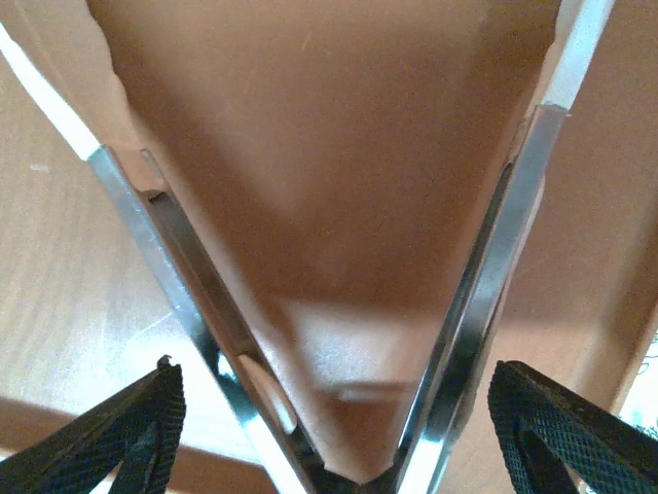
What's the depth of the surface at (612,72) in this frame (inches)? 4.5in
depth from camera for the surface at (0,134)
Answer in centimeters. 11.5cm
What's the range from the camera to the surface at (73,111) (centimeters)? 8.8cm
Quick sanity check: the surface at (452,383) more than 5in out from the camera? no
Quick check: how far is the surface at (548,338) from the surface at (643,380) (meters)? 0.040m
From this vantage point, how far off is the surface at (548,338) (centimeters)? 12.8cm
